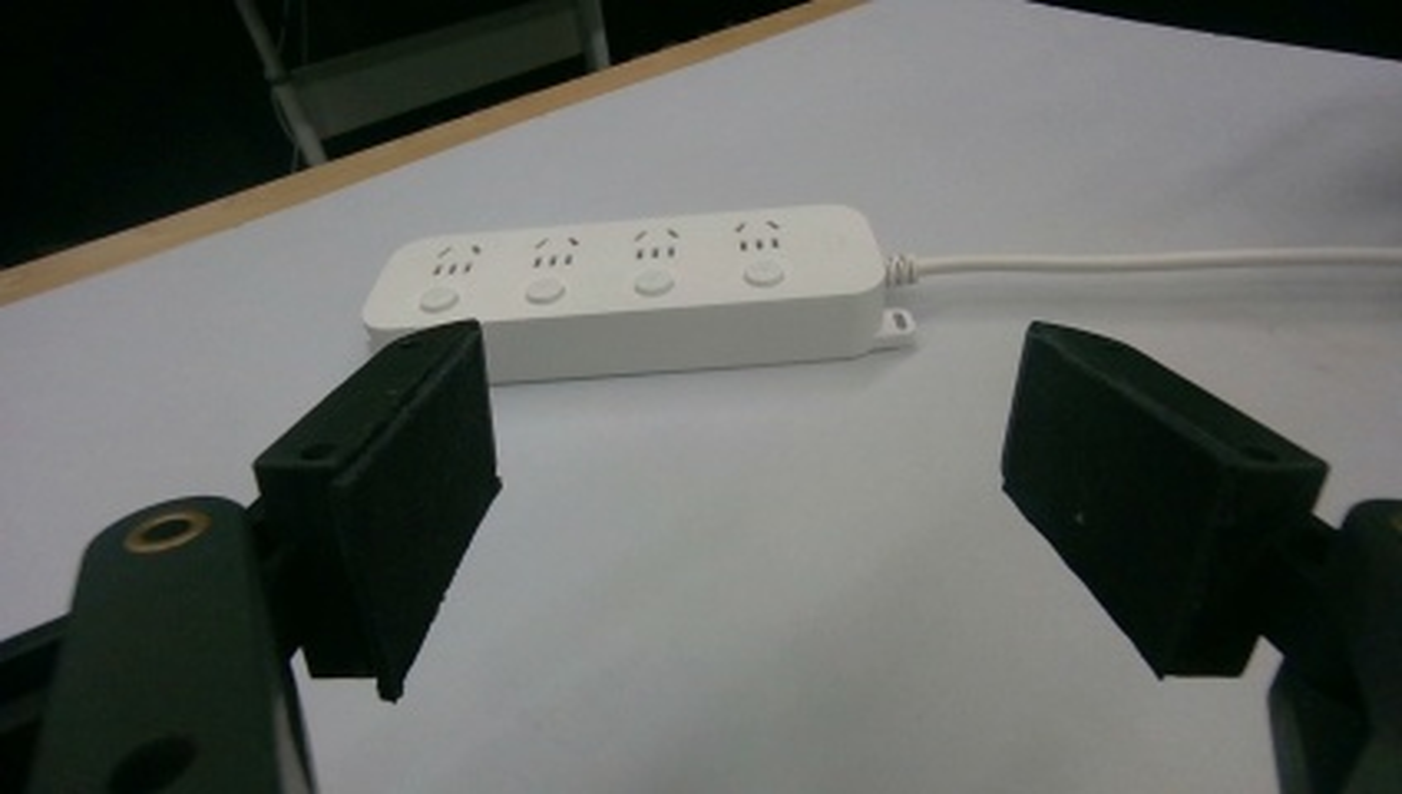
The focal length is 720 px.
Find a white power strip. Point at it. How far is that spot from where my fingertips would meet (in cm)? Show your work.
Where the fingertips would meet: at (765, 410), depth ≈ 11.2 cm
White power strip: at (732, 289), depth ≈ 27.0 cm
Forward = object depth - fingertip depth = 27.0 - 11.2 = 15.8 cm
Right of the fingertips ≈ 0.2 cm
Down from the fingertips ≈ -4.3 cm
Distance = sqrt(forward^2 + right^2 + down^2) = sqrt(15.8^2 + 0.2^2 + (-4.3)^2) = 16.4 cm
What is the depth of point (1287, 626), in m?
0.071
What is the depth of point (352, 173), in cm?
46.4
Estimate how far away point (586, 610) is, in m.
0.210
